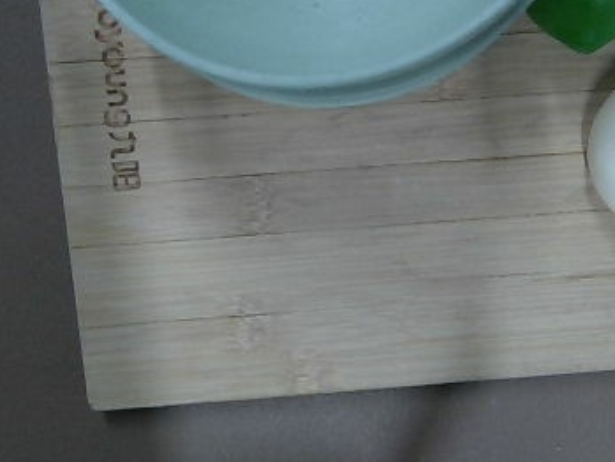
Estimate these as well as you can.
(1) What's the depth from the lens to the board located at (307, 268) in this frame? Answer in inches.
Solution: Maybe 12.2in.
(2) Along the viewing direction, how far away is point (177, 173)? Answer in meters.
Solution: Estimated at 0.303m.
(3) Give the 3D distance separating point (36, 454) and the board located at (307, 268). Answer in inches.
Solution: About 5.3in apart.
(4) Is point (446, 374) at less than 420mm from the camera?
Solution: yes
